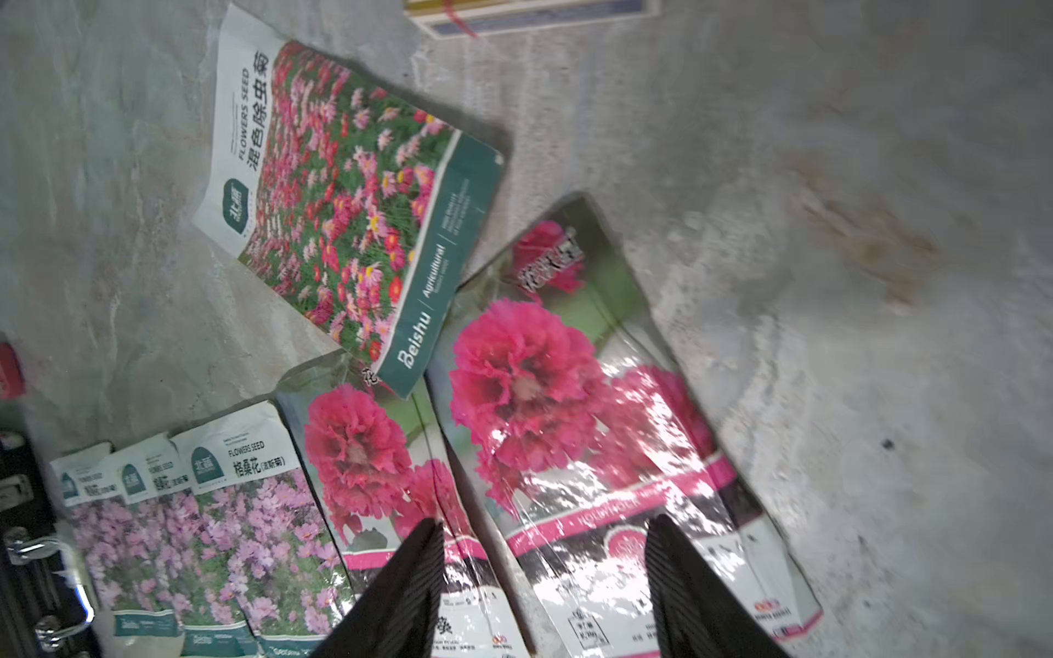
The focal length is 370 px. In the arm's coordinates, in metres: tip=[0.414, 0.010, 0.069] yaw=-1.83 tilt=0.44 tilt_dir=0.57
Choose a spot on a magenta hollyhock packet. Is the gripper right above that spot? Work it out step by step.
Magenta hollyhock packet: at (576, 428)
Going straight down, the gripper lands at: (589, 430)
Error right in the image: about -0.005 m
Error up in the image: about 0.000 m
Image right, in the arm's axes = (cos(yaw), sin(yaw)) = (cos(-1.83), sin(-1.83)) = (-0.256, -0.967)
Image up, in the arm's axes = (-sin(yaw), cos(yaw)) = (0.967, -0.256)
Move = error right * image right + error up * image up = -0.005 * (-0.256, -0.967) + 0.000 * (0.967, -0.256) = (0.001, 0.005) m
Goal = tip + move = (0.414, 0.010) + (0.001, 0.005) = (0.415, 0.015) m
Distance to move = sqrt(0.001^2 + 0.005^2) = 0.005 m
Lined up (within 0.02 m)? 0.005 < 0.02, so yes
